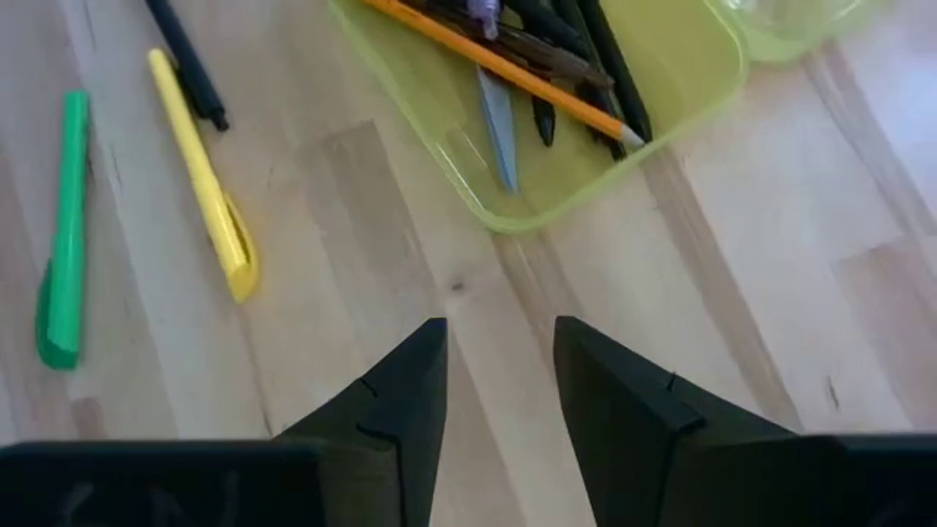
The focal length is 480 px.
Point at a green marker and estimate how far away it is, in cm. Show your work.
Pixel: (63, 280)
Endpoints: (56, 368), (69, 93)
Apparent size = √((69 - 56)² + (368 - 93)²) = 275 px
Actual size ≈ 13.6 cm
Distance = focal length · actual size / apparent size = 480 · 13.6 / 275 = 23.7 cm
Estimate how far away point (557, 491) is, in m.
0.210
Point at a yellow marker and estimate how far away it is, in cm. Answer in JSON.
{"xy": [232, 242], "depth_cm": 22.0}
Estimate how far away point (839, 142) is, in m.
0.233
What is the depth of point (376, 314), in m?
0.223
